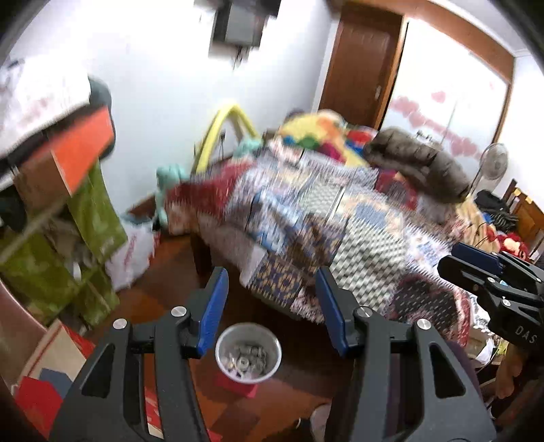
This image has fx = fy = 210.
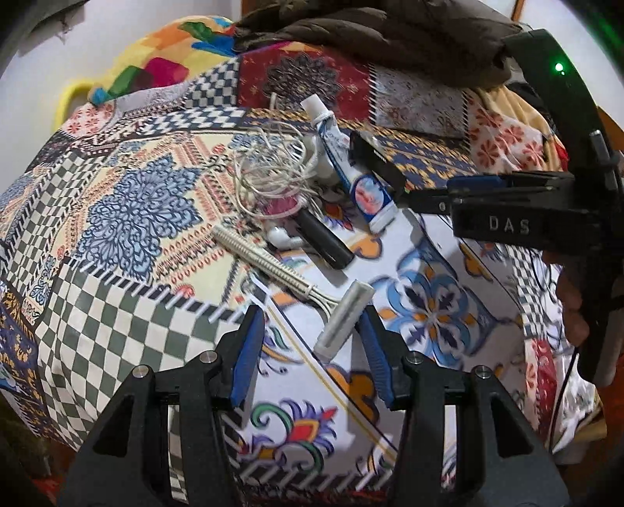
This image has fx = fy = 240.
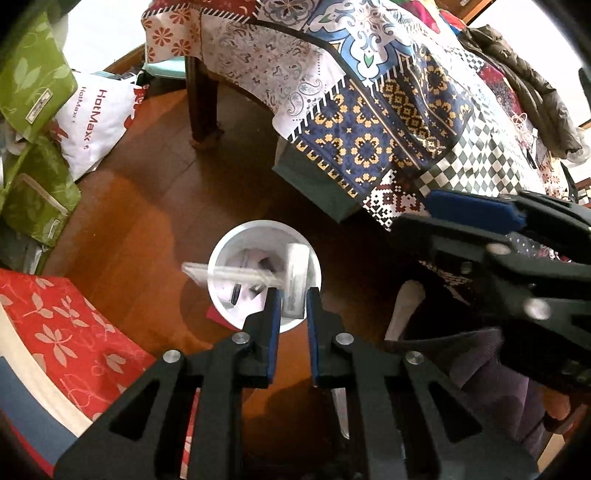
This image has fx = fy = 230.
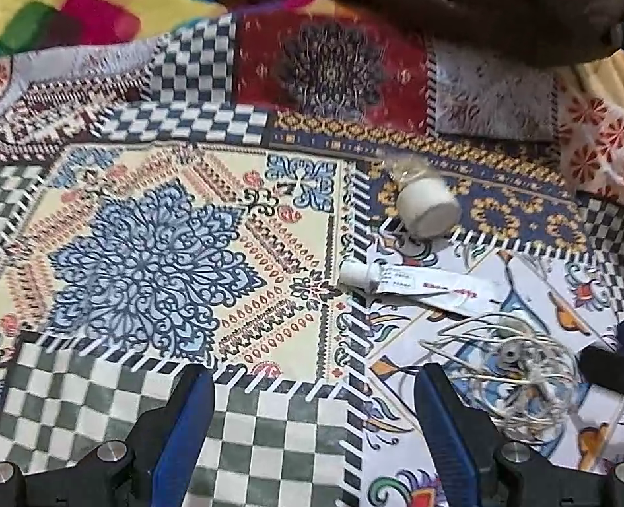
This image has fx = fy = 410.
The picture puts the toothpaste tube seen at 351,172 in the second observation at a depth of 14.7 centimetres.
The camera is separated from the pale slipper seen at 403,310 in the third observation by 55.8 centimetres.
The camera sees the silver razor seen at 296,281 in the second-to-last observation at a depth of 11.3 centimetres.
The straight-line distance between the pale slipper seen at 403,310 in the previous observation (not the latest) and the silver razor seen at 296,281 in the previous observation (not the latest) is 56.4 centimetres.
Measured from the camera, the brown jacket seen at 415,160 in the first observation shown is 71.8 centimetres away.
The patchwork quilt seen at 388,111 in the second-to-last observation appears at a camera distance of 22.4 centimetres.
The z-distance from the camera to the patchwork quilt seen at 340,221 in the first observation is 55.5 centimetres.
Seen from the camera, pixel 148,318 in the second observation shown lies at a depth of 11.5 centimetres.
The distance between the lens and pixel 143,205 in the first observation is 104.7 centimetres.
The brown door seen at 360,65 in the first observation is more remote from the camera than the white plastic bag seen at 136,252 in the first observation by 139.3 centimetres.
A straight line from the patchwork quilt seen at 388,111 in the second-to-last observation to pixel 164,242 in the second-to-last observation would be 52.9 centimetres long.
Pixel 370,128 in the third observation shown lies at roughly 23.4 centimetres from the camera.
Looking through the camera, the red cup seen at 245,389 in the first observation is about 53.5 centimetres away.
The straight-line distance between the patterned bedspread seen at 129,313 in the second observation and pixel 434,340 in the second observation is 19.0 centimetres.
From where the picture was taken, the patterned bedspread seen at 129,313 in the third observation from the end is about 11.5 centimetres away.
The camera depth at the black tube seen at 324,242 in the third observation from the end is 13.5 centimetres.
